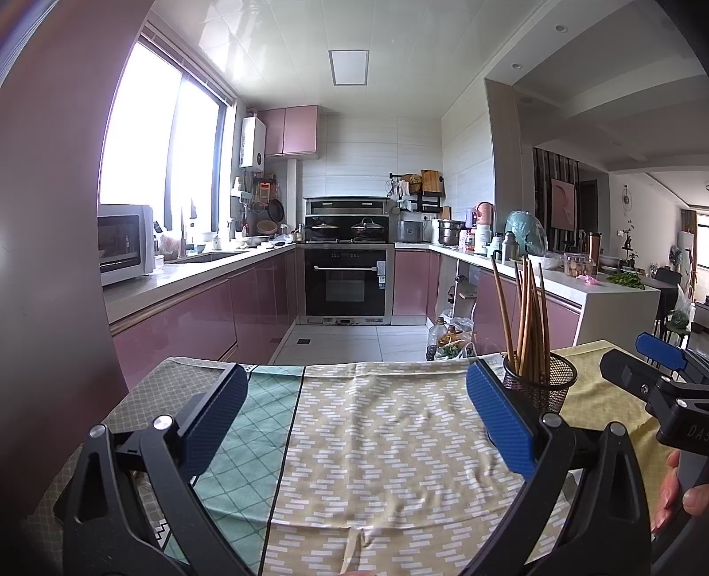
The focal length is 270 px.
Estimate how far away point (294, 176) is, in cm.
278.3
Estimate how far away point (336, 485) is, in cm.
20.6
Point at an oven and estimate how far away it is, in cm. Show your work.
Location: (346, 283)
Edges: (304, 282), (393, 285)
Apparent size = √((393 − 304)² + (285 − 282)²) = 89 px
Actual size ≈ 82.6 cm
Depth = focal length × actual size ÷ apparent size = 270 × 82.6 ÷ 89 = 250.6 cm
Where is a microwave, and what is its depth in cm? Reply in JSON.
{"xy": [124, 244], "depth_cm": 63.0}
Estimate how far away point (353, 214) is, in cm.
275.4
